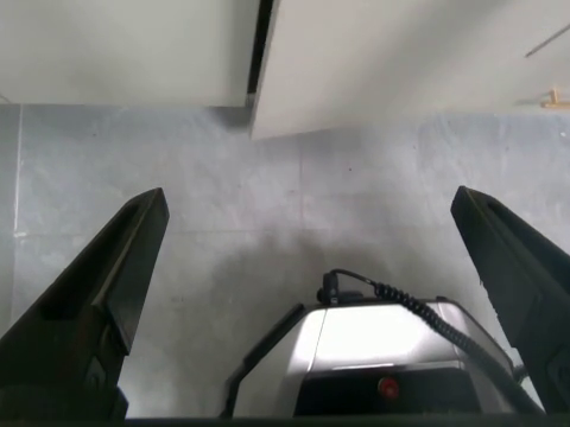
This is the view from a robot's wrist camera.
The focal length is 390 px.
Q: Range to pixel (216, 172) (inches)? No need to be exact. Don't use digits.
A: Thirty-one inches.
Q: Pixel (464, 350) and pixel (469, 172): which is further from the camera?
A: Pixel (469, 172).
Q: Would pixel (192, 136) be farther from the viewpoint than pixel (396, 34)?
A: Yes.
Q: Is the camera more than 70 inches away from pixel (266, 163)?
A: No.
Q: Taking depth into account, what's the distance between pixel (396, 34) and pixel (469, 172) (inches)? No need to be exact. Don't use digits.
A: Twenty-one inches.
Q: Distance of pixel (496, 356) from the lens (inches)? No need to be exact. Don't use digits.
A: Twenty-three inches.
